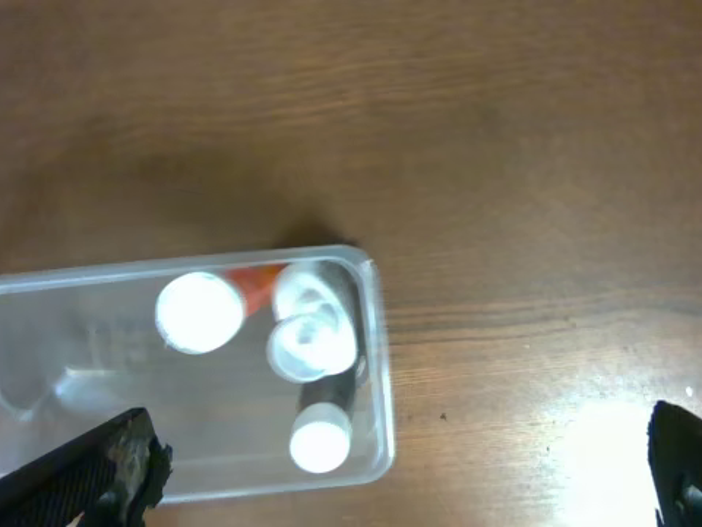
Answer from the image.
| fingertip advance needed to reach the container at column 48, row 356 | 21.9 centimeters |
| the container at column 48, row 356 side-to-side offset from the fingertips | left 25.4 centimeters |
| end effector tip to the white ribbed cap at column 322, row 431 distance | 15.7 centimeters |
